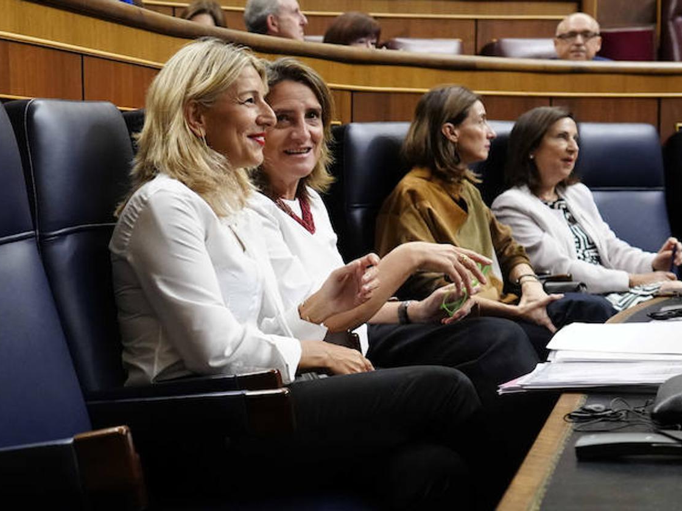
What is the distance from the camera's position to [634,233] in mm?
2080

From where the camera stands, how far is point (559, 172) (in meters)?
1.97

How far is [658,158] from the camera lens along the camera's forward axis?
2107 mm

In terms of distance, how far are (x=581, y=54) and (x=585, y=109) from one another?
0.65 m

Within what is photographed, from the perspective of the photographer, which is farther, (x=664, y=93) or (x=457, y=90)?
(x=664, y=93)

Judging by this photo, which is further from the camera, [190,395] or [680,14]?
[680,14]

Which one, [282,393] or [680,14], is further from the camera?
[680,14]

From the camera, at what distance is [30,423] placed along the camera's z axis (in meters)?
0.78

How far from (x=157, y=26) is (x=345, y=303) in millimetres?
709

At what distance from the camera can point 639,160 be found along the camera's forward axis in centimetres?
209

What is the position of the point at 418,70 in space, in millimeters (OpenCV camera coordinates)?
(167, -398, 2188)

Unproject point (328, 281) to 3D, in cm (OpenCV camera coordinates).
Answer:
(-1, 3, 114)

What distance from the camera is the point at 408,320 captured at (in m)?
1.45

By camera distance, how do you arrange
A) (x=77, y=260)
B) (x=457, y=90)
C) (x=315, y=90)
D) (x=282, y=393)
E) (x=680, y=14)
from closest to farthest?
(x=282, y=393) < (x=77, y=260) < (x=315, y=90) < (x=457, y=90) < (x=680, y=14)

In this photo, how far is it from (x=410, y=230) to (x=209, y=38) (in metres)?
0.59

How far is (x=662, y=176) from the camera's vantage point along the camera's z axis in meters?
2.12

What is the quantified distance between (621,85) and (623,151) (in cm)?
33

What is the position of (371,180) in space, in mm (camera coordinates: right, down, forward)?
(51, -125, 1716)

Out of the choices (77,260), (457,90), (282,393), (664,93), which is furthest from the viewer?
(664,93)

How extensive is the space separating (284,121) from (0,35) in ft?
1.25

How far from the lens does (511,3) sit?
3.63m

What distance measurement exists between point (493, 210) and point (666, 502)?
150 centimetres

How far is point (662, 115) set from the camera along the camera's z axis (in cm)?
236
